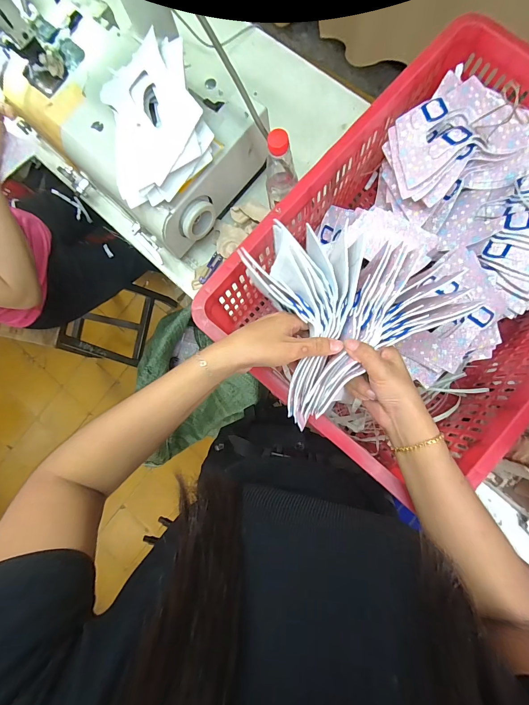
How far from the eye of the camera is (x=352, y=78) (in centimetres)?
145.7

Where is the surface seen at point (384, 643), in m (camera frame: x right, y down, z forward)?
(0.068, 0.166, 0.179)

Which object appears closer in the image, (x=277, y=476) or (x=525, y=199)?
(x=277, y=476)

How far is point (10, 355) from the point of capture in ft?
4.989

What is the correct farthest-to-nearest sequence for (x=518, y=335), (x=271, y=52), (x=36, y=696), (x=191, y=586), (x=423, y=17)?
(x=423, y=17)
(x=271, y=52)
(x=518, y=335)
(x=191, y=586)
(x=36, y=696)

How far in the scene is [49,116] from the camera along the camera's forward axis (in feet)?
1.857

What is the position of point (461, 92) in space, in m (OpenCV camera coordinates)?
(0.297, -0.392, 0.472)

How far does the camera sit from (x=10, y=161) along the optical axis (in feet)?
1.785

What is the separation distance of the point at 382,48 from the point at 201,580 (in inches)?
73.61

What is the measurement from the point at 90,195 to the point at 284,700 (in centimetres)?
81.1

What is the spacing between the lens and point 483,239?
1.641 ft

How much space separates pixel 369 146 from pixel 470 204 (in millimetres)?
199

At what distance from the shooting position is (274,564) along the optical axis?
0.211m

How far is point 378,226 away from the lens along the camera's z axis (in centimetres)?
49.5

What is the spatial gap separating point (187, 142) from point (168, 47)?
0.126 m

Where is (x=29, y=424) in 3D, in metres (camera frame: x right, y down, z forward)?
(-1.168, 0.359, 1.557)

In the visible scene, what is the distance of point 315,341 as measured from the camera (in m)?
0.331

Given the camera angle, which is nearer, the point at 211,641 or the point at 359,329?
the point at 211,641

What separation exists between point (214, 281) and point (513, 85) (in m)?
0.542

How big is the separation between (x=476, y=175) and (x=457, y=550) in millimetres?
560

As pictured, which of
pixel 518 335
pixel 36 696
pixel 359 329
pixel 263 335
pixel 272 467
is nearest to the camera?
pixel 36 696

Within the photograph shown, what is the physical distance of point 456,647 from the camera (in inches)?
6.86

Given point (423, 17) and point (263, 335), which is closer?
point (263, 335)
